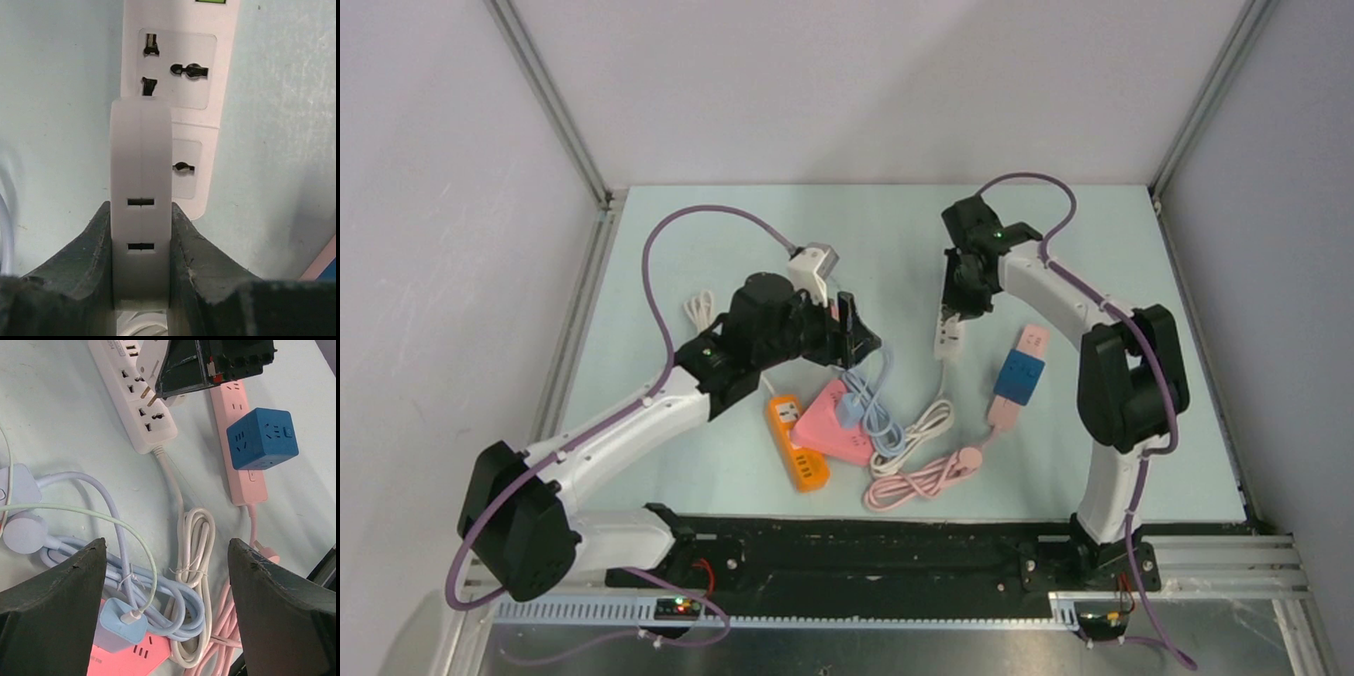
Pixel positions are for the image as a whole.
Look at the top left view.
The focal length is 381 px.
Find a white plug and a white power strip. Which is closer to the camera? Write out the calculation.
White plug: pixel (141, 175), depth ≈ 10.3 cm
White power strip: pixel (177, 42), depth ≈ 16.4 cm
Depths: 10.3 < 16.4
Answer: white plug
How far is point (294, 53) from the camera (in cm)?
18.9
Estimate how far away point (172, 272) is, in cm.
10.7
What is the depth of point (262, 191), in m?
0.227
